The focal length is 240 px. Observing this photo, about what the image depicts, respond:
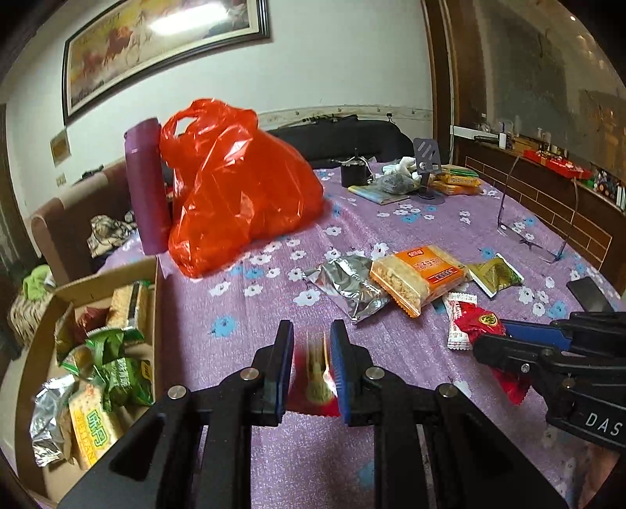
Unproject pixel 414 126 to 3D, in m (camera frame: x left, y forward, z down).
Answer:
(-0.792, 1.517, -1.060)

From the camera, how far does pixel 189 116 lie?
281 mm

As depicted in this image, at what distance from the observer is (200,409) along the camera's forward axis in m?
0.06

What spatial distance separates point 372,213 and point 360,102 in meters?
1.50

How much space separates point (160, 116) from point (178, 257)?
170.5 centimetres

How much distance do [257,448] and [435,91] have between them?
1888mm

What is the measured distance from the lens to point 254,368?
0.08m

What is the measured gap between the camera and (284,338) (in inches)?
4.11

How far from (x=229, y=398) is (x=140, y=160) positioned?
0.38 metres

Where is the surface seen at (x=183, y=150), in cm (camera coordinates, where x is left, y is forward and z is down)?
(19.4, 29.6, -17.0)

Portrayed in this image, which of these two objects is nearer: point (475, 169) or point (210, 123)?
point (210, 123)

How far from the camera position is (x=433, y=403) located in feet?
0.21

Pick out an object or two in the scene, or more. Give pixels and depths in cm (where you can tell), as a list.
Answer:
- cardboard box (155, 282)
- big orange plastic bag (239, 188): 28.7 cm
- red snack packet (317, 378)
- purple bottle (147, 188): 29.9 cm

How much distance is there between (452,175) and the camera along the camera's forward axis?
0.43 m

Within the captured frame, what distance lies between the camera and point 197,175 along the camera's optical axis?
26.5cm

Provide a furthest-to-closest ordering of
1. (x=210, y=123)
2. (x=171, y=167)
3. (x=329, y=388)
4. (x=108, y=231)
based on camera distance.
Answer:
(x=108, y=231) > (x=171, y=167) > (x=210, y=123) > (x=329, y=388)

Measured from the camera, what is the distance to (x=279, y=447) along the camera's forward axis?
4.79 inches

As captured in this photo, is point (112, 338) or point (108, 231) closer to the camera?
point (112, 338)
